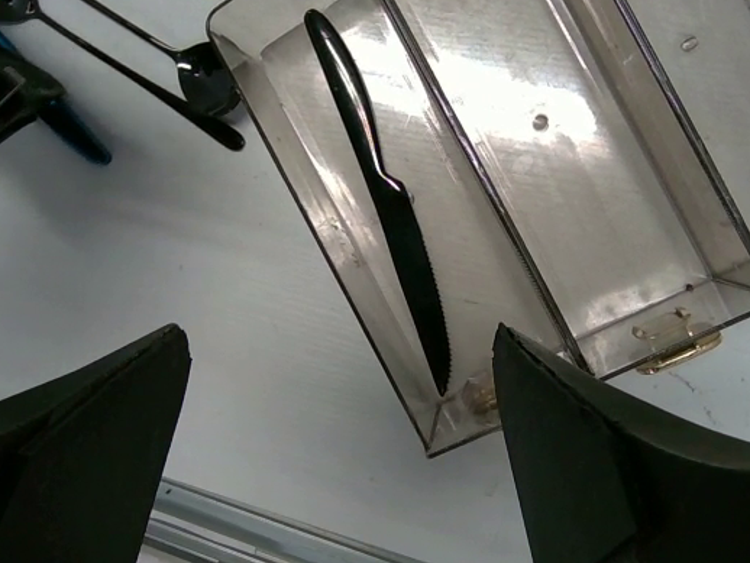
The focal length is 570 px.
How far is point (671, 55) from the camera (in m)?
0.274
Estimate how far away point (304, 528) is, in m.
0.344
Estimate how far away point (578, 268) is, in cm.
29.4
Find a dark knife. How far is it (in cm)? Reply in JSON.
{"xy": [385, 196], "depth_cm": 30.8}
